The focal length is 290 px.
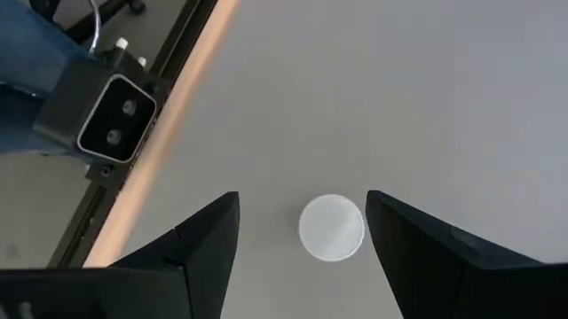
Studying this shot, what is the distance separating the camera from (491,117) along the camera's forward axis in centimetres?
18.3

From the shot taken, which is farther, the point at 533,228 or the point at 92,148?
the point at 533,228

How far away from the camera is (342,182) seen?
7.04 inches

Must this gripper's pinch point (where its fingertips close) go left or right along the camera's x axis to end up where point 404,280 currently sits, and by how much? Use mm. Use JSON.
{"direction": "right", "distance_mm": 25}

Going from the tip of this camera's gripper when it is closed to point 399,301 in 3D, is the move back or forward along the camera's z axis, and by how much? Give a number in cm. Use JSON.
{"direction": "back", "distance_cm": 2.4}

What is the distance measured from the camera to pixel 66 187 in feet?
0.602

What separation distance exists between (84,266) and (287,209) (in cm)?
12.7

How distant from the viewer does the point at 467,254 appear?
0.062 m

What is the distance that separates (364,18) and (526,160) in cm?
13.9

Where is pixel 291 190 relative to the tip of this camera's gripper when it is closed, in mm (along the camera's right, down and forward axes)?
(-4, 1, 70)

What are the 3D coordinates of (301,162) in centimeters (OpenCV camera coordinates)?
(1.2, 0.3, 18.2)

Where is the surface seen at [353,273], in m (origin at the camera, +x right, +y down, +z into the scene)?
(0.042, 0.067, 0.169)

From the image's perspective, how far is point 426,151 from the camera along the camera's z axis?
181mm

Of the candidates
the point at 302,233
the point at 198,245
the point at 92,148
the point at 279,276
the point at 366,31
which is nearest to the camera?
the point at 198,245

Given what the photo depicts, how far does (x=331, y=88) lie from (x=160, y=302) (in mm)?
168

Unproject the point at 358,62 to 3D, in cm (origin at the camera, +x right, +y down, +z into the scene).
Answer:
(5.1, -6.5, 19.4)

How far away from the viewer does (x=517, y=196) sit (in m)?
0.174

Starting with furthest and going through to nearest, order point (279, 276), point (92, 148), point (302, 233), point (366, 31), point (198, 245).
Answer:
point (366, 31), point (279, 276), point (92, 148), point (302, 233), point (198, 245)

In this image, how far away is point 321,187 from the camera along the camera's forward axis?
0.179m

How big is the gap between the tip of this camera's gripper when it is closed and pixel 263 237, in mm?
74

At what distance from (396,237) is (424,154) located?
113mm

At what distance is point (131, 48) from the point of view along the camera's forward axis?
20.0cm

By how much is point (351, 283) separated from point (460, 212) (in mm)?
79

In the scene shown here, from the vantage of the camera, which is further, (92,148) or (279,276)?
(279,276)

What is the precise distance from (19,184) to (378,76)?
0.244 metres

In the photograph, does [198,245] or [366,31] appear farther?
[366,31]

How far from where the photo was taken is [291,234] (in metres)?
0.174
